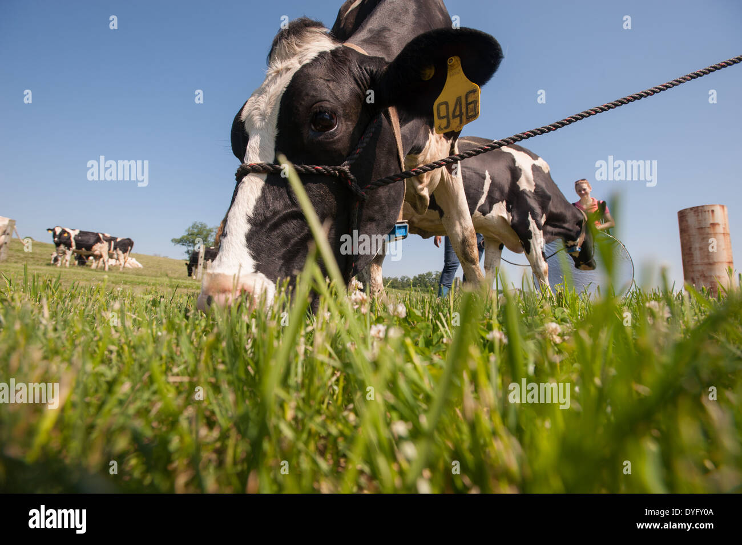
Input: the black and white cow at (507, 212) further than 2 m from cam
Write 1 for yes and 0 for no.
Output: 1
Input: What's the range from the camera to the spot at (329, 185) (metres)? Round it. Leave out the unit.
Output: 1.3
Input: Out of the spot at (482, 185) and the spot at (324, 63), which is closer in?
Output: spot at (324, 63)
